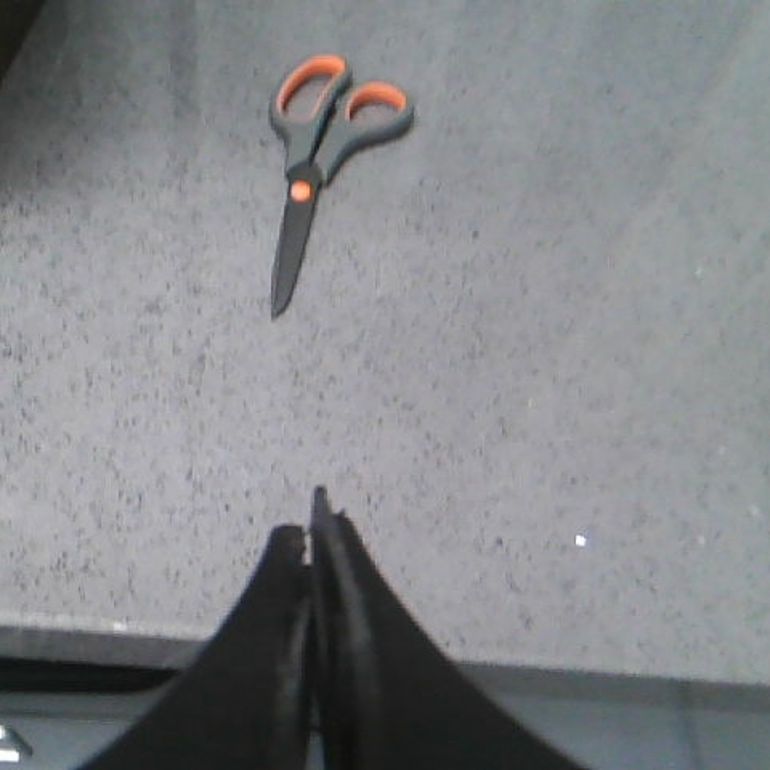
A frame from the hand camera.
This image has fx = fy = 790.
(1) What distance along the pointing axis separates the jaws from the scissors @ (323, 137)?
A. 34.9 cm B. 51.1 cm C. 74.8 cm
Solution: A. 34.9 cm
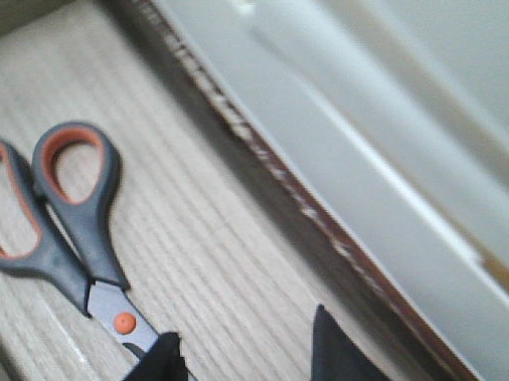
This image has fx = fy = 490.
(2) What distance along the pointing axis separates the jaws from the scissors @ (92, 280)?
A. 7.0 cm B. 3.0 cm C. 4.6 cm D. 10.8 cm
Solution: D. 10.8 cm
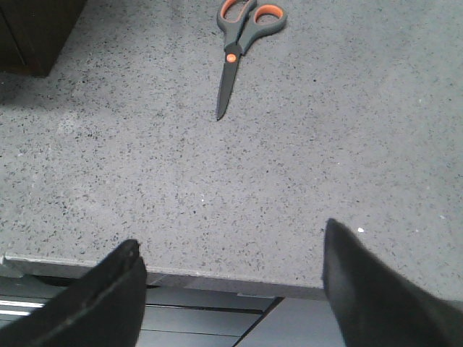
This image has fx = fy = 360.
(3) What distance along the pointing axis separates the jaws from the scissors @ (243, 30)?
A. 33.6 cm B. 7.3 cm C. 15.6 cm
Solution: A. 33.6 cm
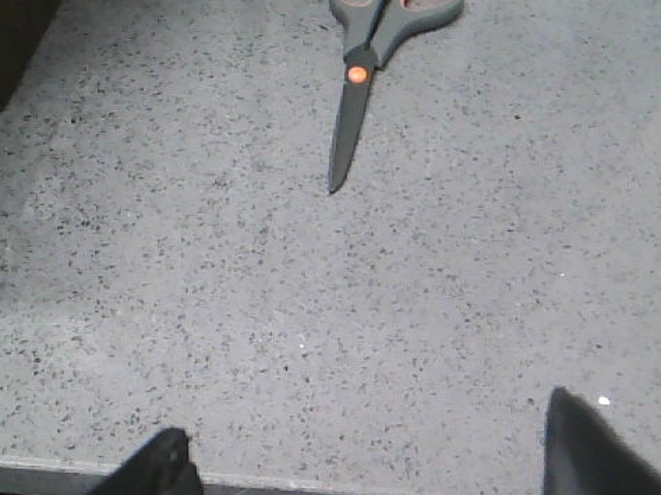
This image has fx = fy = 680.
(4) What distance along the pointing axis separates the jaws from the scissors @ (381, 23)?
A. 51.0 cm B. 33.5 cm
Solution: B. 33.5 cm
